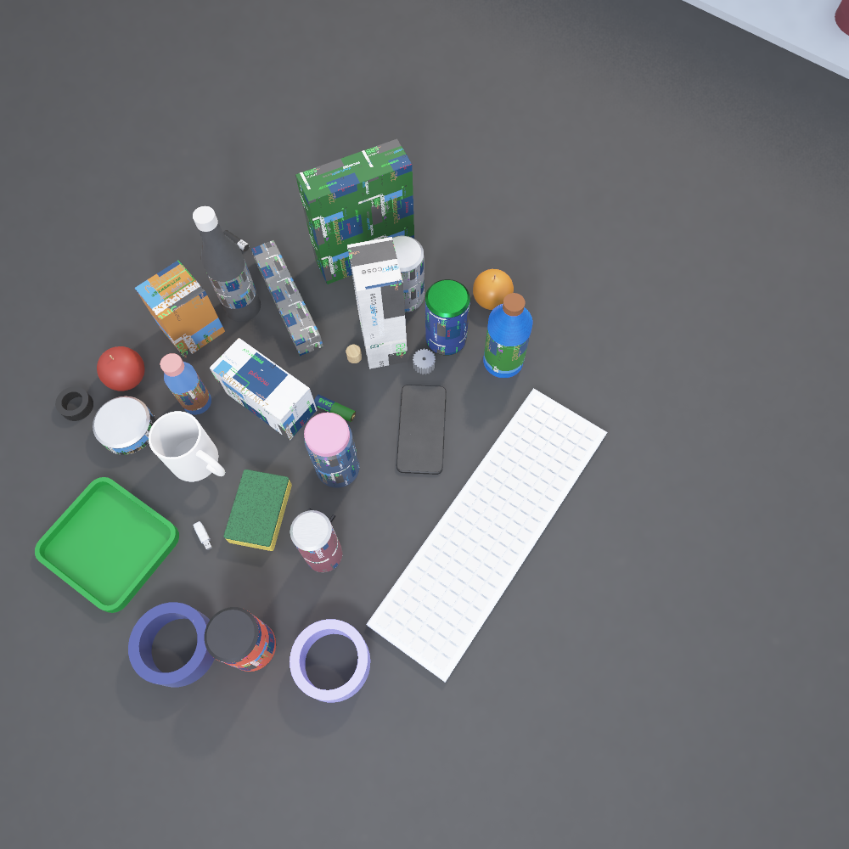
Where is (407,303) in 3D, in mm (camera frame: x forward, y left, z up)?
(1201, 27, 194)

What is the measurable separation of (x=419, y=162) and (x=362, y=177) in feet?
1.024

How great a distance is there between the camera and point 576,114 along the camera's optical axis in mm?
1396

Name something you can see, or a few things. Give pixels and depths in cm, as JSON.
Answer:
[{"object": "box", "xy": [287, 298], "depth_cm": 119.7}, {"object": "cylinder", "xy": [353, 353], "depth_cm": 117.4}]

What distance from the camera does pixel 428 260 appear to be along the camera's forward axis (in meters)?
1.270

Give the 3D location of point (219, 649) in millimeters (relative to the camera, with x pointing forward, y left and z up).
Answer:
(902, 247, -271)

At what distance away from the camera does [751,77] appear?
1429 mm

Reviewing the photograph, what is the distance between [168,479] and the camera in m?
1.118

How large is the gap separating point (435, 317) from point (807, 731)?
745 millimetres

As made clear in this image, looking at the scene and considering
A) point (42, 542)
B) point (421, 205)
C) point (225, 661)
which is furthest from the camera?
point (421, 205)

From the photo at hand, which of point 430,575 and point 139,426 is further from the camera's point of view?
point 139,426

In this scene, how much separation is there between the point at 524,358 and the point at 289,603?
0.503 meters

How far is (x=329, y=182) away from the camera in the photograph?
107.2 cm

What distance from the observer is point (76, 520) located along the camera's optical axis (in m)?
1.091

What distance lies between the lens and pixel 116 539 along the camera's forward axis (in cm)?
107.9

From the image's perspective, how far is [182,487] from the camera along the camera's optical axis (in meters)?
1.113

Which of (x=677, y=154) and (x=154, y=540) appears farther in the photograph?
(x=677, y=154)

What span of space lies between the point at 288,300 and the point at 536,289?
0.408m
